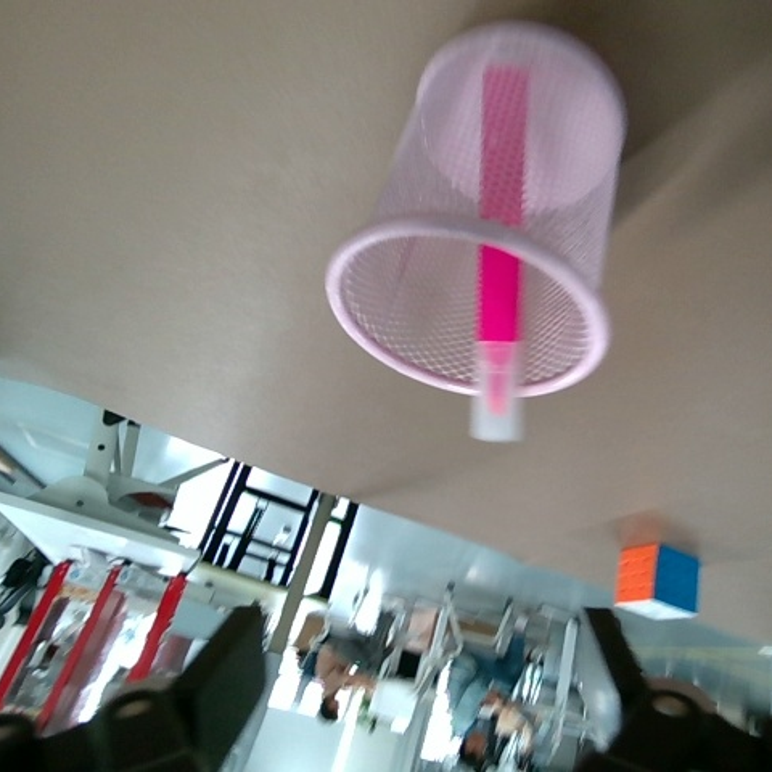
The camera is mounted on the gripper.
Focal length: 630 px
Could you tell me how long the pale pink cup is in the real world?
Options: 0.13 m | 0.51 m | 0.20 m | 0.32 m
0.13 m

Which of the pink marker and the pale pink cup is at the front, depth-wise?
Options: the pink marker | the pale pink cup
the pale pink cup

